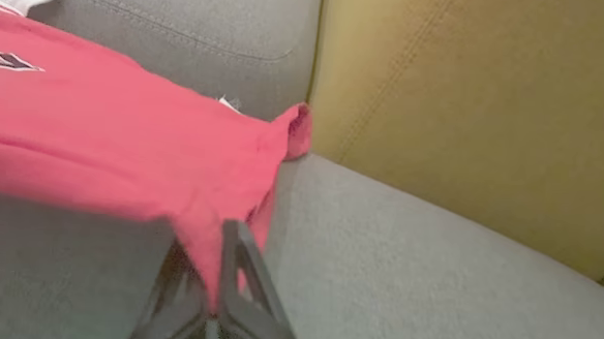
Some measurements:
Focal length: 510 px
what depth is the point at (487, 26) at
14.4 in
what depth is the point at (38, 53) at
8.0 in
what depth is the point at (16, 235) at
7.1 in
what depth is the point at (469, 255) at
13.1 in
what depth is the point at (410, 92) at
16.1 in
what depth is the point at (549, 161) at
16.4 in
